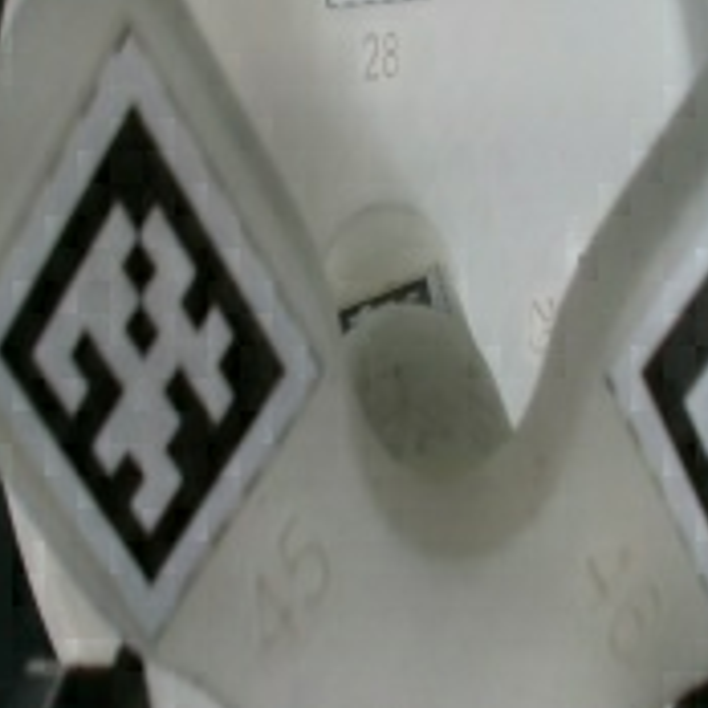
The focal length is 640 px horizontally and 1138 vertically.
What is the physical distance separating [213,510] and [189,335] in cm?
1.0

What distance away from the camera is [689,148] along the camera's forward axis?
0.212ft

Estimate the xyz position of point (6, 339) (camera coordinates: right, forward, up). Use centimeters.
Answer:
(-3.2, 6.1, 0.1)

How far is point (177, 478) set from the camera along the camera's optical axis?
64 millimetres

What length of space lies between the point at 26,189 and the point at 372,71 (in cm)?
11.4

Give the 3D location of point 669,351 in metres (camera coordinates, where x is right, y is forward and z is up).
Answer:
(0.032, 0.064, 0.000)

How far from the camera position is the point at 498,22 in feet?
0.531

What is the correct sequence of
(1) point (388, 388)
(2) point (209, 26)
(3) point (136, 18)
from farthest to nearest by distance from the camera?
1. (2) point (209, 26)
2. (1) point (388, 388)
3. (3) point (136, 18)

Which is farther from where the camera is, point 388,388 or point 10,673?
point 10,673

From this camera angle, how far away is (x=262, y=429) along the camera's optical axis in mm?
64

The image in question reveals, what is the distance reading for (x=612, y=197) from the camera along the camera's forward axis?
0.559 feet

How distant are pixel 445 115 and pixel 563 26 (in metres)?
0.032

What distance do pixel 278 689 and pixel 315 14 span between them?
0.371ft

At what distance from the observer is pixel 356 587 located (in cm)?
6.7

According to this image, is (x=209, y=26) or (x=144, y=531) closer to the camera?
(x=144, y=531)

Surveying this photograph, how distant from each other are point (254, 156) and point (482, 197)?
116 mm

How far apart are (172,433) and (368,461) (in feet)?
0.064

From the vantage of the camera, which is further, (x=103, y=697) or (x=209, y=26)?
(x=209, y=26)

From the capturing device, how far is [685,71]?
16.5 centimetres

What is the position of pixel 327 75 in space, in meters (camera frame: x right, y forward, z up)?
(-0.007, 0.163, 0.040)

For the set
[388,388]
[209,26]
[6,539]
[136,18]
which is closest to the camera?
[136,18]

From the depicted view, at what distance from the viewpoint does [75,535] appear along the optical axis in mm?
65

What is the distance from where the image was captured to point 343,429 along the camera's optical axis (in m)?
0.064
